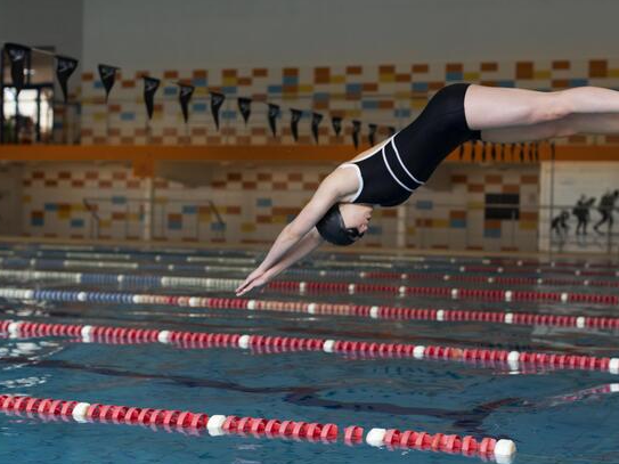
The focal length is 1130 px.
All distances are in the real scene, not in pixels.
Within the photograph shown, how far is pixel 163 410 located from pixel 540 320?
4.70 m

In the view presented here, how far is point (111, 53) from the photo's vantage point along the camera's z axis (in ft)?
75.7

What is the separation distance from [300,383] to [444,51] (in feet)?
52.9

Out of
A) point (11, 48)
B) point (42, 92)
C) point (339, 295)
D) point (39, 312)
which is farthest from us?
point (42, 92)

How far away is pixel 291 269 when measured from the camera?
46.2 feet

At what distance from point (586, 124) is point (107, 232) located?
64.1ft

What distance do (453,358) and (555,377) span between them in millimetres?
834

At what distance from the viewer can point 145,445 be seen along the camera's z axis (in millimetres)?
4359

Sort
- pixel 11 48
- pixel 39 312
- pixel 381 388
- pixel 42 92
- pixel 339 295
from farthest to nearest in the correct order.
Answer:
pixel 42 92 > pixel 11 48 > pixel 339 295 > pixel 39 312 > pixel 381 388

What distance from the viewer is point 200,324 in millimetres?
8366

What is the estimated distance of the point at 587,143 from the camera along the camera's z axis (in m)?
19.6

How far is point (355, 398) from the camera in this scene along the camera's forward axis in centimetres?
544

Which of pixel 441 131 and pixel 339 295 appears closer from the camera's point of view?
pixel 441 131

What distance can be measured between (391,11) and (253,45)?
2830 mm

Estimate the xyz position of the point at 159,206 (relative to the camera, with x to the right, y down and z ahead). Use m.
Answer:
(-3.03, -0.51, 22.86)

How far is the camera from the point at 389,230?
21.6 meters

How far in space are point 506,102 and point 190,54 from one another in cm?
1878

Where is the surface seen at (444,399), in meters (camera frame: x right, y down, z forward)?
(0.65, 0.81, 5.45)

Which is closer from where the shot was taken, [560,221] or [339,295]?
[339,295]

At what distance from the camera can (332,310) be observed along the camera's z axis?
929cm

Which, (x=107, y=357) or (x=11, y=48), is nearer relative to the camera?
(x=107, y=357)

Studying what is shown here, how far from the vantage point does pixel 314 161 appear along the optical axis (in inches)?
793

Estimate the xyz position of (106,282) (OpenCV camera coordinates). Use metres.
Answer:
(-2.16, 0.53, 12.03)
